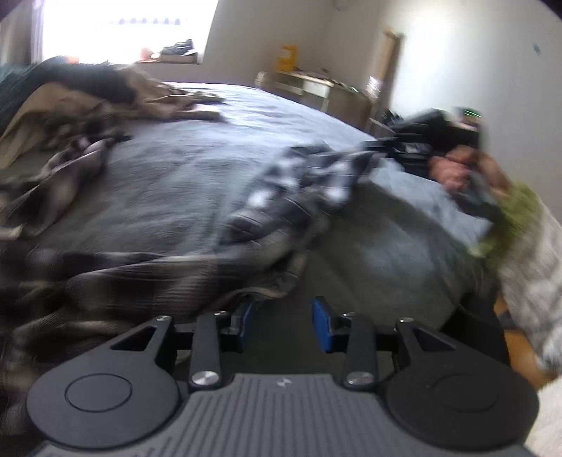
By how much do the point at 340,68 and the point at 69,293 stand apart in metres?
2.632

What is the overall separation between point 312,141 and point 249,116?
0.232 m

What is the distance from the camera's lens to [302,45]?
2.083 meters

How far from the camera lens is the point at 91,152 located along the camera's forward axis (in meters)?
0.250

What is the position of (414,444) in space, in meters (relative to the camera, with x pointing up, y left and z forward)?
(-0.042, -0.027, 0.036)

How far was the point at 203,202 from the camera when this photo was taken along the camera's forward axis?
0.279 m

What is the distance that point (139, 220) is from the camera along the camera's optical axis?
8.97 inches

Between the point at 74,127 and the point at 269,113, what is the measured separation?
0.607 metres

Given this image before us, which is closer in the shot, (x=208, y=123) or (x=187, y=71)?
(x=208, y=123)

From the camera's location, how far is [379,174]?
19.92 inches

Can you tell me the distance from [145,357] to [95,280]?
0.112 meters

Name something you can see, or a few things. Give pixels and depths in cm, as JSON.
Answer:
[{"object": "grey bedspread", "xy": [183, 176], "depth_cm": 31.7}, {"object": "dark plaid garment", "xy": [148, 267], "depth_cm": 15.3}, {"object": "pale dresser", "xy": [309, 88], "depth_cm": 187.7}]

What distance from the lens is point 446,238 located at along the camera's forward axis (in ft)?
1.160

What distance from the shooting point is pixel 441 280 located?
0.290 meters

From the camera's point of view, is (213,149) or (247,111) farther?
(247,111)

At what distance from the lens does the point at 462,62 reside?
1194mm

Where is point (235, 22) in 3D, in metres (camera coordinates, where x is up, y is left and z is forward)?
(1.962, 0.443, 1.734)

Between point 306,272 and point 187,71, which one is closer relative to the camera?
point 306,272
